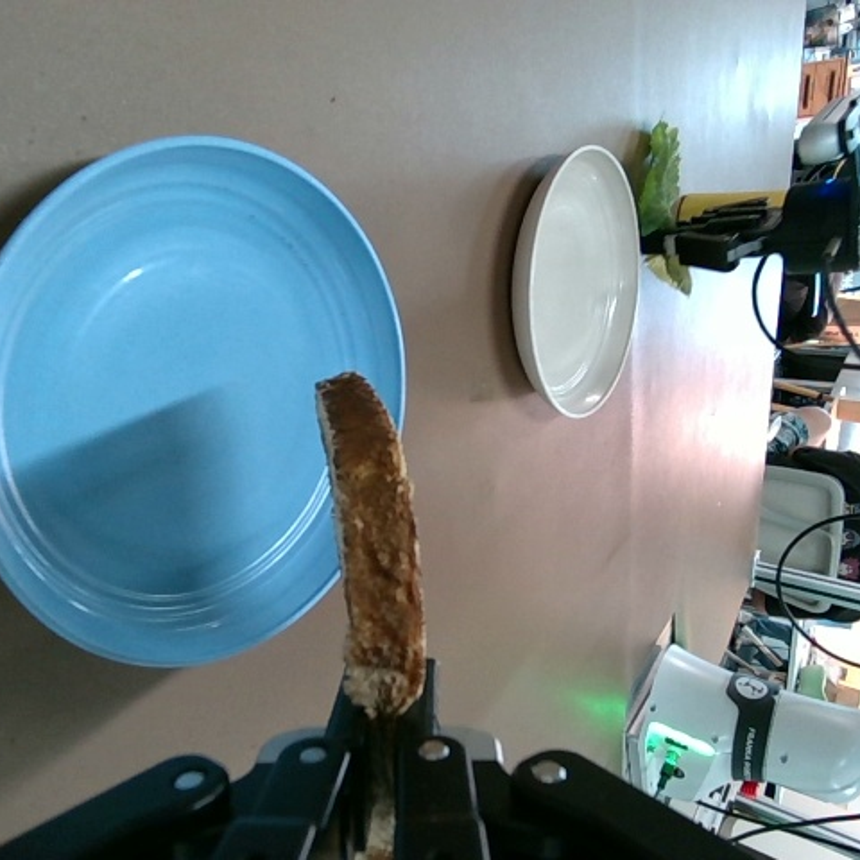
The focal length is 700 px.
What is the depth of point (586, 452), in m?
0.635
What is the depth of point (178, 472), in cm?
27.5
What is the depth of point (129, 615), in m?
0.258
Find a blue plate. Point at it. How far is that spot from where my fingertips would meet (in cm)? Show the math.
Where the fingertips would meet: at (392, 700), depth ≈ 16.4 cm
Blue plate: at (165, 312), depth ≈ 26.1 cm
Forward = object depth − fingertip depth = 26.1 − 16.4 = 9.7 cm
Right of the fingertips ≈ -9.1 cm
Down from the fingertips ≈ -10.9 cm
Straight-line distance = √(forward² + right² + down²) = √(9.7² + (-9.1)² + (-10.9)²) = 17.2 cm
